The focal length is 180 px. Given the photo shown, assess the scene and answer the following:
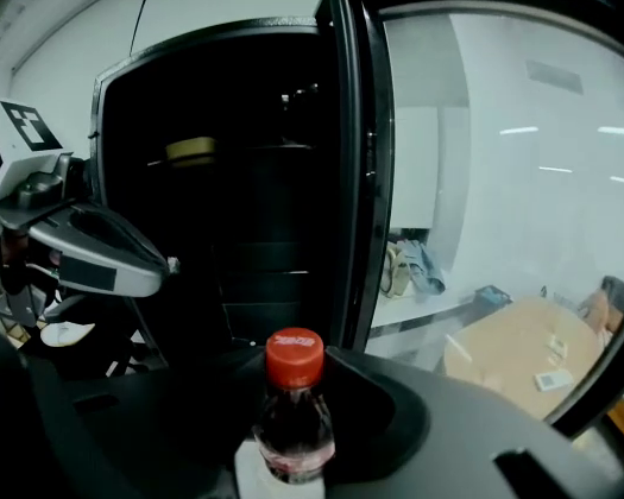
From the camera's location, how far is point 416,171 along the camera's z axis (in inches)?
38.12

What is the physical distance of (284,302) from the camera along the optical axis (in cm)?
61.3

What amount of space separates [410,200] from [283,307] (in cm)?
95.0

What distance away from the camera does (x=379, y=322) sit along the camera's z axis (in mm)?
972

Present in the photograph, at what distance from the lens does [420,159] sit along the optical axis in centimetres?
95.1

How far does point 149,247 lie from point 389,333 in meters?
1.186

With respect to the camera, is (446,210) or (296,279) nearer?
(296,279)

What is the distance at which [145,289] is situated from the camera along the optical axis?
96mm

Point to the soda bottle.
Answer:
(295, 419)

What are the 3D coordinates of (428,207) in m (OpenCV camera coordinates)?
(0.750, -0.277, 1.058)

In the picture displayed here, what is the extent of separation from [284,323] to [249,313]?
141 millimetres

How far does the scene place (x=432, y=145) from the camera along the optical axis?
94.1 centimetres

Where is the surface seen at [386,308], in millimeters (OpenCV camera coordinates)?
(428, 326, 955)

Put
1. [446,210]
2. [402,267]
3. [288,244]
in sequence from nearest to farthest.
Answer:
[288,244] → [402,267] → [446,210]

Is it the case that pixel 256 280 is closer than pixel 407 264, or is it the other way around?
pixel 256 280

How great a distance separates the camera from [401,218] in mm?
1030

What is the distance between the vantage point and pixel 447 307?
3.536 ft

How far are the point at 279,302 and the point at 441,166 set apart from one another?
1.248 meters
